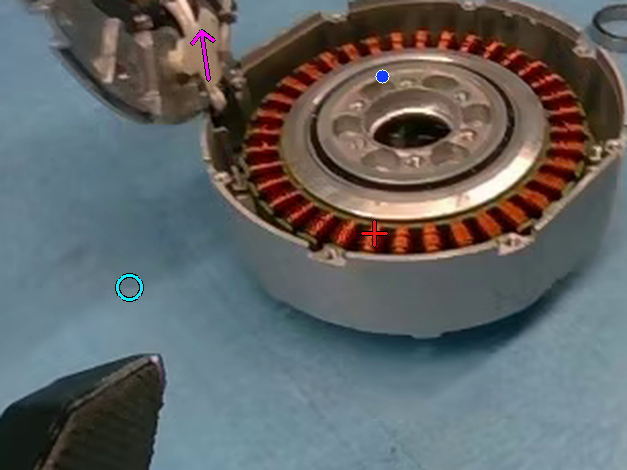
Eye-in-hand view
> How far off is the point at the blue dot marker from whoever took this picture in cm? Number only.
20.8
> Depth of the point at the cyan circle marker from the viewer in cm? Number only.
21.0
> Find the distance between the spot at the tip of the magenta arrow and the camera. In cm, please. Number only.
19.7
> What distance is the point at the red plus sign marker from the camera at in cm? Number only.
17.6
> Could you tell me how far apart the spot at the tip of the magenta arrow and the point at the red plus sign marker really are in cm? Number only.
6.6
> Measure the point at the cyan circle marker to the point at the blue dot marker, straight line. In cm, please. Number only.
8.4
